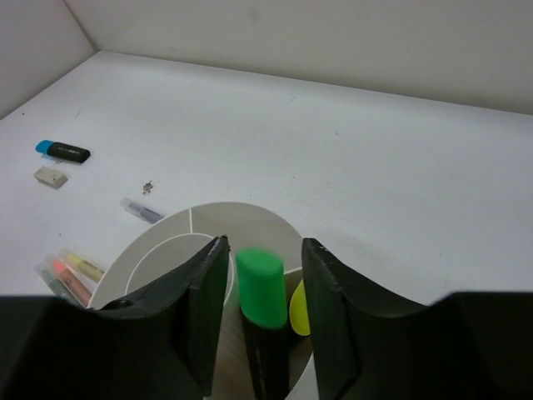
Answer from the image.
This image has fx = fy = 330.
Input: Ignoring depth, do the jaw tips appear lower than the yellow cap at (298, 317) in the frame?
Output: Nope.
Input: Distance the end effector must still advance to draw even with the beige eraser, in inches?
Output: About 9.6 inches.
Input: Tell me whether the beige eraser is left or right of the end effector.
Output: Left.
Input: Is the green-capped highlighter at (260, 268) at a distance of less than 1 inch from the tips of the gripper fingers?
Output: Yep.
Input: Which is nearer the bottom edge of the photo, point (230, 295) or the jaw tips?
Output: Point (230, 295).
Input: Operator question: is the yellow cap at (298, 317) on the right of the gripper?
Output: Yep.
